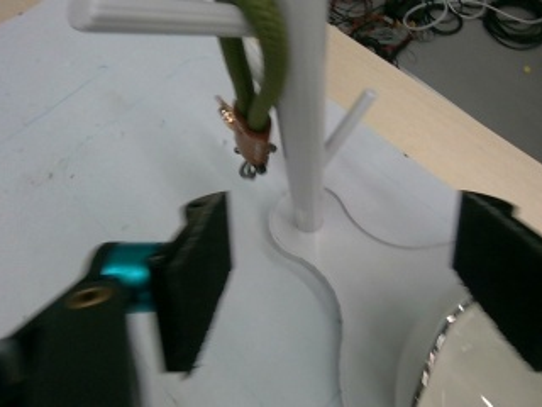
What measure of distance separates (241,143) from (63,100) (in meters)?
0.274

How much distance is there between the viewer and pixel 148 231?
28.7 cm

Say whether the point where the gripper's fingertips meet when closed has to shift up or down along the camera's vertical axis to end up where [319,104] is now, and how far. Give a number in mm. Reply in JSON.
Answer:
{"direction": "up", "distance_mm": 43}

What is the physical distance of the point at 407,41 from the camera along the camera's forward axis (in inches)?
44.73

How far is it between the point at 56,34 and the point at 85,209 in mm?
204

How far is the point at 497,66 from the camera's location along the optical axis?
3.508 ft

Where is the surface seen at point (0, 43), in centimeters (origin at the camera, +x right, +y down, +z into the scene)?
(-26.5, -15.8, 38.7)

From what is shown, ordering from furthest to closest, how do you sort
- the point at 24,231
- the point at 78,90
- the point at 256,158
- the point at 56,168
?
1. the point at 78,90
2. the point at 56,168
3. the point at 24,231
4. the point at 256,158

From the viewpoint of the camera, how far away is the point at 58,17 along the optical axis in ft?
1.295

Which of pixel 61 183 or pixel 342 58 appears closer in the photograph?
pixel 61 183

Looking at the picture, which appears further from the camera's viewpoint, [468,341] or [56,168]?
[56,168]

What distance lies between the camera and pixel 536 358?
6.8 centimetres

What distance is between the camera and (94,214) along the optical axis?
0.298m

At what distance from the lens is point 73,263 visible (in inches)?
11.17

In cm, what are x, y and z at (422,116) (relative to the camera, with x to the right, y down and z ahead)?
(13.8, -7.9, 32.2)

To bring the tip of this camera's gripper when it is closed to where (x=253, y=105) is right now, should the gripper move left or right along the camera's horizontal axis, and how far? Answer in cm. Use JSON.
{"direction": "left", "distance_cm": 2.5}

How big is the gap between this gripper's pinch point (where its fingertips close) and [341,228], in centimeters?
15.0

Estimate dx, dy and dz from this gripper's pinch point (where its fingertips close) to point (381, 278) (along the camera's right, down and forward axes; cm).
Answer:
(5.5, 4.4, 12.8)

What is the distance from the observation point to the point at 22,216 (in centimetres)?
30.5

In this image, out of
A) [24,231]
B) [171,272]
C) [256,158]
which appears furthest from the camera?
[24,231]

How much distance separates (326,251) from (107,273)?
0.631 feet

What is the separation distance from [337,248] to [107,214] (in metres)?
0.179

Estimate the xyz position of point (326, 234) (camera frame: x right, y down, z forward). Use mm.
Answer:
(39, 22, 256)

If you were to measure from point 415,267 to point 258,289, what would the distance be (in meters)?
0.109

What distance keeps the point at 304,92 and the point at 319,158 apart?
5.0 cm

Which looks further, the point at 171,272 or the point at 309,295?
the point at 309,295

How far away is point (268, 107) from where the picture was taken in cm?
12.7
